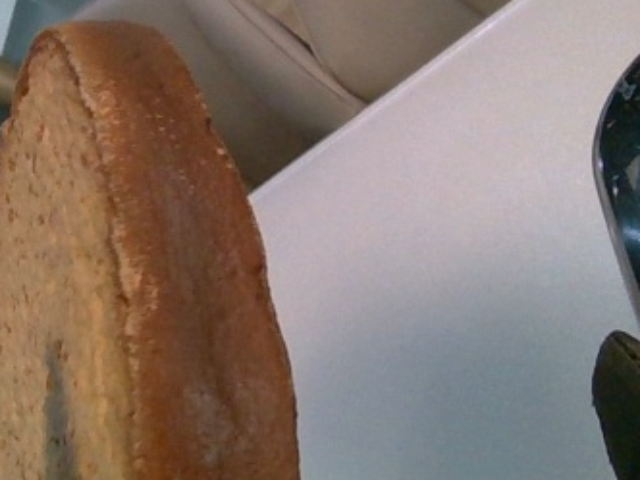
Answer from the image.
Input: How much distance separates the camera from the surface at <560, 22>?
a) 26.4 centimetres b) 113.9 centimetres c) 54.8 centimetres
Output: c)
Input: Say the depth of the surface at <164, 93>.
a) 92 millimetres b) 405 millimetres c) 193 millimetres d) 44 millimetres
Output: a)
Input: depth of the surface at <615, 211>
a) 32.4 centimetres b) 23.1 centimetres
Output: b)
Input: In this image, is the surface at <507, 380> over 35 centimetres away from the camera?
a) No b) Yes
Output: b)
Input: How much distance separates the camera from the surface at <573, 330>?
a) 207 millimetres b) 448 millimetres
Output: b)
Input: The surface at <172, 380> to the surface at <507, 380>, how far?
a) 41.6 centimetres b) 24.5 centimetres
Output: a)
